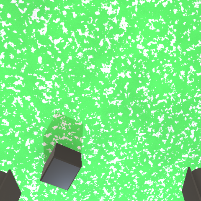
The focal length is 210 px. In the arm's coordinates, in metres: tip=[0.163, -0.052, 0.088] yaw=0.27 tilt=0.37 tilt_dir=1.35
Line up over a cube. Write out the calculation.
Cube: at (61, 167)
Spot straight below the gripper: (90, 113)
Gap right in the image ≈ -0.029 m
Gap up in the image ≈ -0.042 m
Image right, in the arm's axes = (cos(yaw), sin(yaw)) = (cos(0.27), sin(0.27)) = (0.964, 0.267)
Image up, in the arm's axes = (-sin(yaw), cos(yaw)) = (-0.267, 0.964)
Move = gap right * image right + gap up * image up = -0.029 * (0.964, 0.267) + (-0.042) * (-0.267, 0.964) = (-0.017, -0.048) m
New position = tip + move = (0.163, -0.052) + (-0.017, -0.048) = (0.146, -0.100) m
Distance to move = sqrt((-0.017)^2 + (-0.048)^2) = 0.051 m
Lined up before moving (within 0.02 m)? 0.051 >= 0.02, so no
